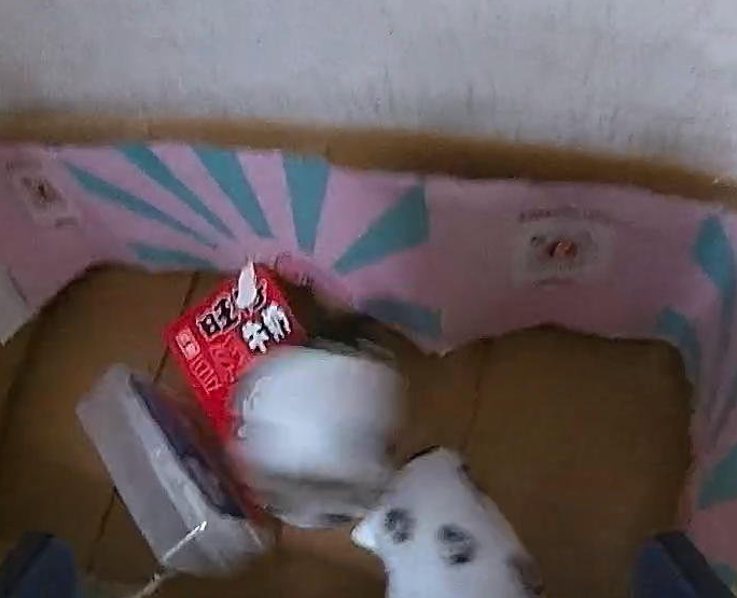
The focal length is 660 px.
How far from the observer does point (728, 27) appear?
14.4cm

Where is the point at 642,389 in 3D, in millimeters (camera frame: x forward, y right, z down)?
(212, 94, 30)

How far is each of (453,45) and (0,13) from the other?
0.16 metres

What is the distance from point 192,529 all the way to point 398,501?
0.07 m

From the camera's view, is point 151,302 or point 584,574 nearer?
point 584,574

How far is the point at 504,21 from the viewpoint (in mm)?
167

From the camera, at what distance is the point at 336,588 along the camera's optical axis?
212mm

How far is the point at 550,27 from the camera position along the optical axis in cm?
16.5

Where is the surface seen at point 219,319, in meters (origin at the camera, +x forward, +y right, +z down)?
(0.239, -0.055, 0.007)

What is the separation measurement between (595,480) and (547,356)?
0.05m

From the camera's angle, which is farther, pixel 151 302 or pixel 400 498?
pixel 151 302

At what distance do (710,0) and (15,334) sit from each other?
12.15 inches

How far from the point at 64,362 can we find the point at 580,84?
0.24 meters

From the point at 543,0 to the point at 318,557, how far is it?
0.19m

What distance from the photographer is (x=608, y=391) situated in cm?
21.5

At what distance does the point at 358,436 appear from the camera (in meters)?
0.20

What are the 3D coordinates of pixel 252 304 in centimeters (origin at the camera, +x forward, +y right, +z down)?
(23.6, -4.2, 0.2)

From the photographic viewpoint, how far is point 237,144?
20.6 cm

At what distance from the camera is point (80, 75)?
22.6 cm

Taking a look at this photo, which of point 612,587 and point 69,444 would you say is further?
point 69,444

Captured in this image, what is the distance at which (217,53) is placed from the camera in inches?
8.04
